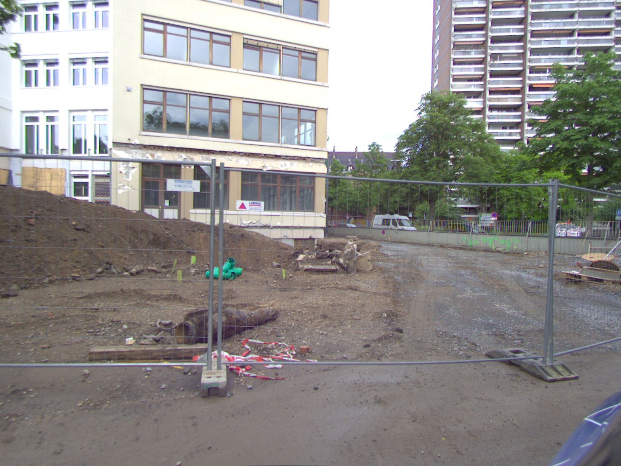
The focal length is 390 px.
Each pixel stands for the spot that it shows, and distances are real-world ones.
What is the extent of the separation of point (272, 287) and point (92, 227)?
19.3 ft

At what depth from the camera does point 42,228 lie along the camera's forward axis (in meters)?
9.15

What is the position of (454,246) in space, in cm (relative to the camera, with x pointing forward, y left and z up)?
(2751, -997, -89)

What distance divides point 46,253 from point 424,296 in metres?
8.68

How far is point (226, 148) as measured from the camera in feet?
75.9

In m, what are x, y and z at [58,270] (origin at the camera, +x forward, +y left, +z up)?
(8.21, 5.58, -0.79)

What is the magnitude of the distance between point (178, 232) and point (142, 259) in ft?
6.13

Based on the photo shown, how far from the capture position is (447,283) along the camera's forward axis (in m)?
10.6

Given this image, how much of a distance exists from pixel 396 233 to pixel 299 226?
37.8ft

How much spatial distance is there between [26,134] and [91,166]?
280 inches

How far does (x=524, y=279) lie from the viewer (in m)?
11.7

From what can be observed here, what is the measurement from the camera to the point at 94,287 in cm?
762

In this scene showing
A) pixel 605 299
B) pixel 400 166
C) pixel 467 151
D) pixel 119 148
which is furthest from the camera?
pixel 400 166

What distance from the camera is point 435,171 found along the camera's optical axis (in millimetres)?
32118

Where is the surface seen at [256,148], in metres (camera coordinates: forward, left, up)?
(23.96, 3.40, 5.07)

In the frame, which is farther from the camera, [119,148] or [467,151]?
[467,151]

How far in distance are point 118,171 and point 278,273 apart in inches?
572

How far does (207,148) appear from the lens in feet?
74.4

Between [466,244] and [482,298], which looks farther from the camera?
[466,244]

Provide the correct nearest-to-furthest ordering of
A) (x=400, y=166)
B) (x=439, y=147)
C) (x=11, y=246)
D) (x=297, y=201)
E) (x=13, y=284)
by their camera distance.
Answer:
(x=13, y=284)
(x=11, y=246)
(x=297, y=201)
(x=439, y=147)
(x=400, y=166)

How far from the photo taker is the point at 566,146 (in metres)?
23.3

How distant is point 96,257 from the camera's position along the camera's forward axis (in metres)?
9.60

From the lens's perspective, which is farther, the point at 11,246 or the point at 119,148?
the point at 119,148
